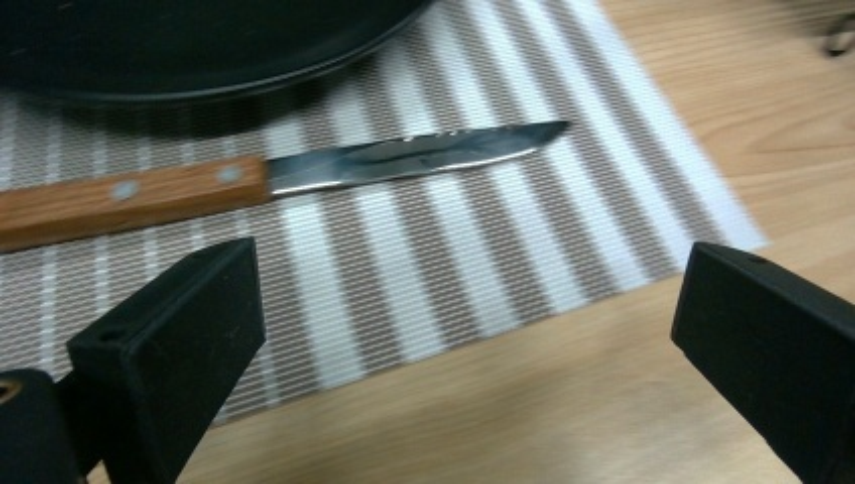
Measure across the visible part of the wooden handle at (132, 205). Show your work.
Physical size ~ 1.4 cm
Edges: (127, 174), (136, 226)
Apparent size = sqrt((136 - 127)**2 + (226 - 174)**2) = 53 px
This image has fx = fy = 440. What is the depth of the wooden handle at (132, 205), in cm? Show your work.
Depth = focal length * physical size / apparent size = 440 * 1.4 / 53 = 11.6 cm
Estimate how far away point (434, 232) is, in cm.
13.5
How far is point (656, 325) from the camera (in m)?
0.13
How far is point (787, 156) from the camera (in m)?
0.17
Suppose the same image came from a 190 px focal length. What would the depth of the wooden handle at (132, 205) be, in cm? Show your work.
Depth = focal length * physical size / apparent size = 190 * 1.4 / 53 = 5.0 cm
